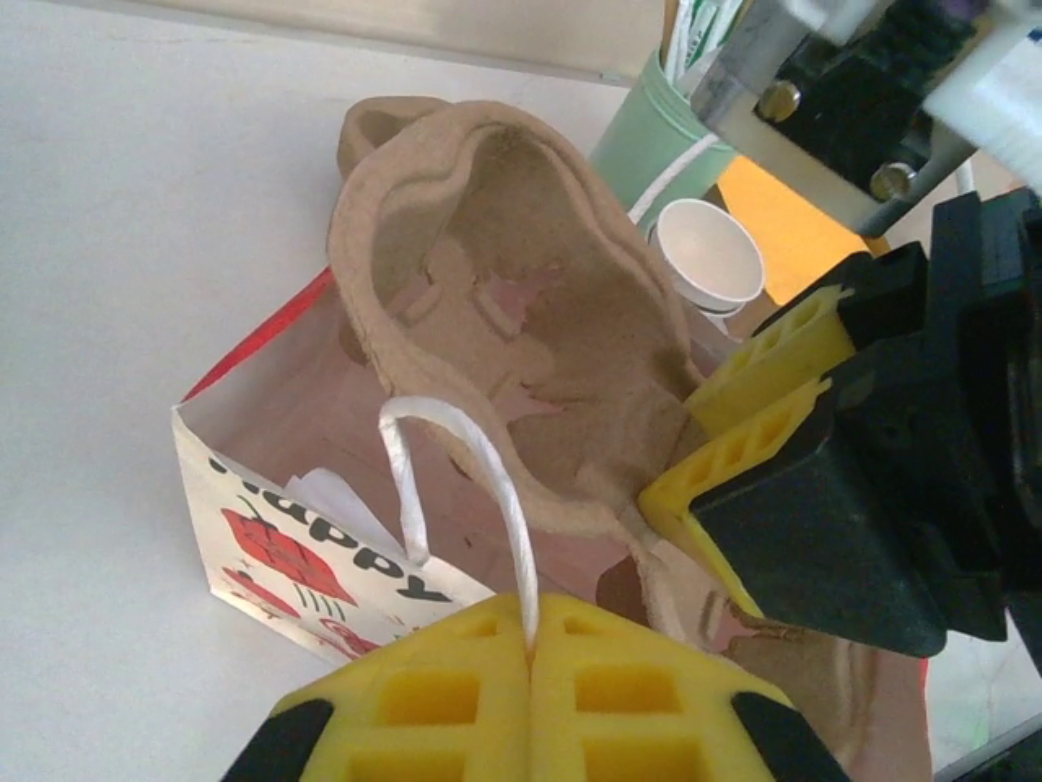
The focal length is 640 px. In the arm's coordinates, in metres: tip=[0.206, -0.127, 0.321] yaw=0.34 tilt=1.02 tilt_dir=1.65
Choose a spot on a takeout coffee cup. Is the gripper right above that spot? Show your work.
Takeout coffee cup: at (709, 254)
Going straight down, the gripper lands at: (313, 722)
Gap right in the image ≈ 0.209 m
Gap up in the image ≈ 0.285 m
Image right, in the arm's axes = (cos(yaw), sin(yaw)) = (cos(0.34), sin(0.34)) = (0.943, 0.333)
Image up, in the arm's axes = (-sin(yaw), cos(yaw)) = (-0.333, 0.943)
Move = gap right × image right + gap up × image up = 0.209 × (0.943, 0.333) + 0.285 × (-0.333, 0.943) = (0.102, 0.338) m
Target = tip + move = (0.206, -0.127) + (0.102, 0.338) = (0.308, 0.211) m
Distance to move = √(0.102² + 0.338²) = 0.353 m
Lined up (within 0.02 m)? 0.353 ≥ 0.02, so no
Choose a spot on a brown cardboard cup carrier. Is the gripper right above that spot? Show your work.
Brown cardboard cup carrier: at (507, 326)
Going straight down, the gripper lands at: (313, 722)
Gap right in the image ≈ 0.021 m
Gap up in the image ≈ 0.103 m
Image right, in the arm's axes = (cos(yaw), sin(yaw)) = (cos(0.34), sin(0.34)) = (0.943, 0.333)
Image up, in the arm's axes = (-sin(yaw), cos(yaw)) = (-0.333, 0.943)
Move = gap right × image right + gap up × image up = 0.021 × (0.943, 0.333) + 0.103 × (-0.333, 0.943) = (-0.014, 0.104) m
Target = tip + move = (0.206, -0.127) + (-0.014, 0.104) = (0.192, -0.023) m
Distance to move = √((-0.014)² + 0.104²) = 0.105 m
Lined up (within 0.02 m)? 0.105 ≥ 0.02, so no
